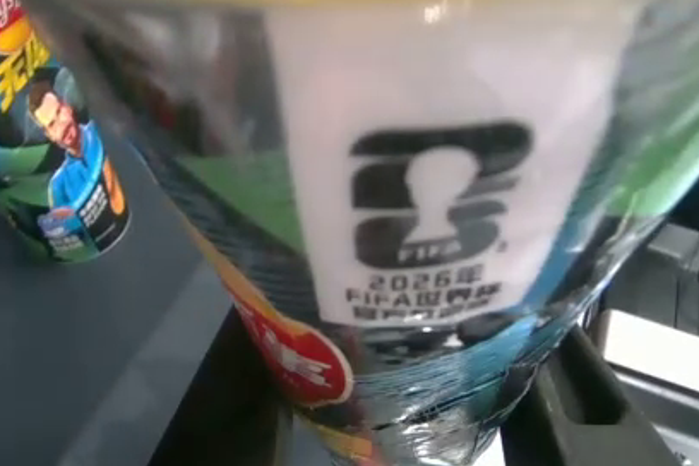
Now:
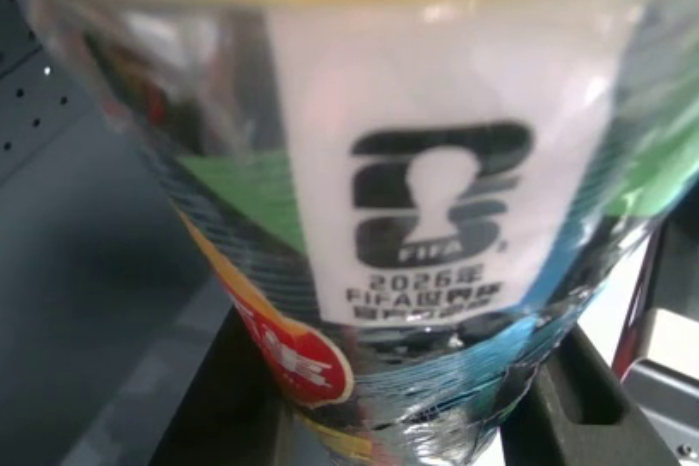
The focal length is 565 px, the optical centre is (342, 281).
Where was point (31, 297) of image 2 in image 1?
out of view
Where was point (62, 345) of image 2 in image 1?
[21, 390]
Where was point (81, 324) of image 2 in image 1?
[40, 368]
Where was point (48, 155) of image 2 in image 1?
hidden
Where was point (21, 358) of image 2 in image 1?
out of view
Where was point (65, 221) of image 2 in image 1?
[20, 267]
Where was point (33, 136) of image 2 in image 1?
out of view
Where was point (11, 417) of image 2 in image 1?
out of view
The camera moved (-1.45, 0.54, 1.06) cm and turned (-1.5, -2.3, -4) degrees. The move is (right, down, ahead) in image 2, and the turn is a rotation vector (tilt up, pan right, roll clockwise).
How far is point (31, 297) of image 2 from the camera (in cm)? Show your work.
Match in image 1: out of view, so can't triangulate
Depth by eye ≈ 30.8 cm
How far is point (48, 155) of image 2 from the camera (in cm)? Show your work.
Match in image 1: hidden, so can't triangulate
Depth by eye ≈ 36.7 cm
